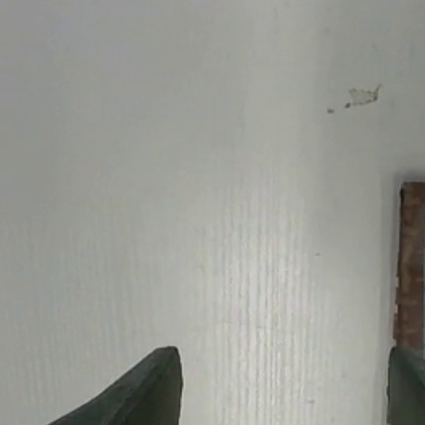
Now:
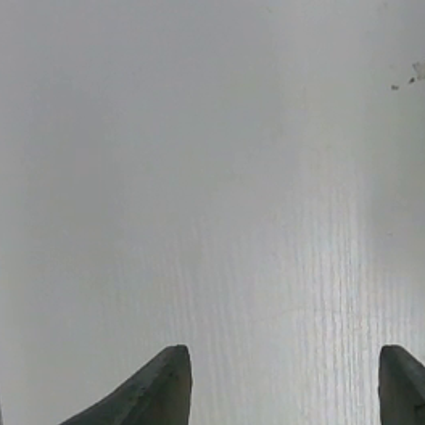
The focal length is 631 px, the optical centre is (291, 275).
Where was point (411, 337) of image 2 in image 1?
[332, 356]
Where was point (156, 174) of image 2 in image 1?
[82, 178]
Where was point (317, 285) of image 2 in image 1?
[244, 300]
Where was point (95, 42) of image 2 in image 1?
[21, 34]
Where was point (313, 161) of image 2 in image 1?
[245, 177]
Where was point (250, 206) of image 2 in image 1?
[179, 218]
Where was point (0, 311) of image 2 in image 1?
out of view
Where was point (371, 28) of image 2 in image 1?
[310, 49]
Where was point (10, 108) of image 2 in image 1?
out of view
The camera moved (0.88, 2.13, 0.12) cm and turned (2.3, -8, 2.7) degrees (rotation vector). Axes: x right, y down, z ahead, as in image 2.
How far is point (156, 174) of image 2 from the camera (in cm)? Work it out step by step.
Match in image 1: (82, 178)
Lens distortion: small
Without the rotation = (82, 178) rotated by (-2.3, 8, -2.7) degrees = (173, 214)
Disparity in y = 214 - 174 = 40 px
Pixels from centre = 214 - 275 = -61 px
Depth = (focal length · move down - pixels from centre · move ahead) / disparity = (631 · 2.13 - (-61) · 0.12) / 40 = (1344.03 - (-7.32)) / 40 = 1351.35 / 40 = 33.8 cm
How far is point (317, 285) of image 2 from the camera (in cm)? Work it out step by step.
Match in image 1: (244, 300)
Lens distortion: small
Without the rotation = (244, 300) rotated by (-2.3, 8, -2.7) degrees = (334, 326)
Disparity in y = 326 - 285 = 41 px
Pixels from centre = 326 - 275 = 51 px
Depth = (focal length · move down - pixels from centre · move ahead) / disparity = (631 · 2.13 - 51 · 0.12) / 41 = (1344.03 - 6.12) / 41 = 1337.91 / 41 = 32.6 cm
